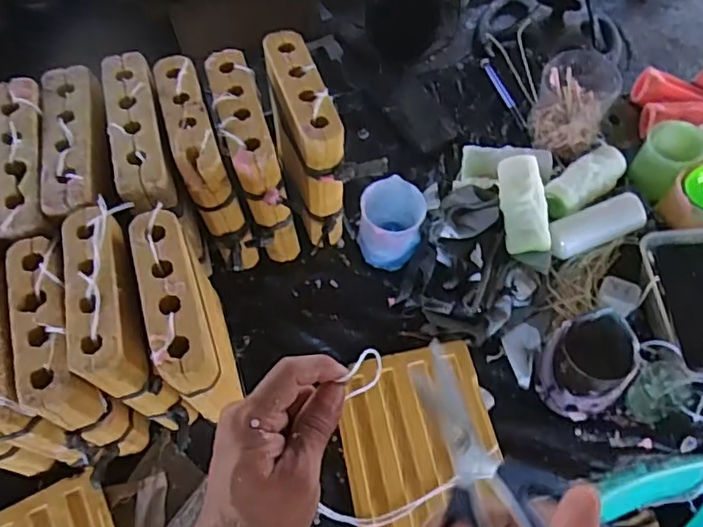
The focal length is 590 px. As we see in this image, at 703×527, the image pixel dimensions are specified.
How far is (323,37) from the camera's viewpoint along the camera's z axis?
189.3 centimetres

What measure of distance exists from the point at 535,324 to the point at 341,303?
228mm

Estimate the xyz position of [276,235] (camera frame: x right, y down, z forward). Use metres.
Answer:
(-0.088, -0.033, 0.685)

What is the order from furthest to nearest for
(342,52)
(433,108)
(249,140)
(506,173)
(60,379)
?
1. (342,52)
2. (433,108)
3. (506,173)
4. (249,140)
5. (60,379)

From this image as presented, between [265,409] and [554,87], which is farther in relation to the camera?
[554,87]

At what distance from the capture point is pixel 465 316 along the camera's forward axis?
0.668 metres

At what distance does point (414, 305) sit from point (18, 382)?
16.26 inches

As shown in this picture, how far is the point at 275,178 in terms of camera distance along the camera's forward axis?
59.4cm

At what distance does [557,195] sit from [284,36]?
0.368 m

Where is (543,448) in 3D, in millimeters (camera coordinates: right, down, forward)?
(200, 192, 609)

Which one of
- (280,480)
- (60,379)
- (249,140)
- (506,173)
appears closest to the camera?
(280,480)

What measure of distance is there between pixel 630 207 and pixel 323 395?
0.505 metres

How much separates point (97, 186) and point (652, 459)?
2.036 feet

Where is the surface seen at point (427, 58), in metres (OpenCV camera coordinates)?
(0.238, -0.638, 1.826)

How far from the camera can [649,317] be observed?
0.677m

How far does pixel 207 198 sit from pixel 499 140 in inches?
16.70

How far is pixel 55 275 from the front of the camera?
510mm

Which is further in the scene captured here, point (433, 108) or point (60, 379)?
point (433, 108)

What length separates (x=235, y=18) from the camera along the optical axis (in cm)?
183.3

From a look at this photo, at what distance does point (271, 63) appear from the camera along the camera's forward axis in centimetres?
63.4

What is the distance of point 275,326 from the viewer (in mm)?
699

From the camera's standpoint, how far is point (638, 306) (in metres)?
0.671

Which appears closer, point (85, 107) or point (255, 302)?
point (85, 107)
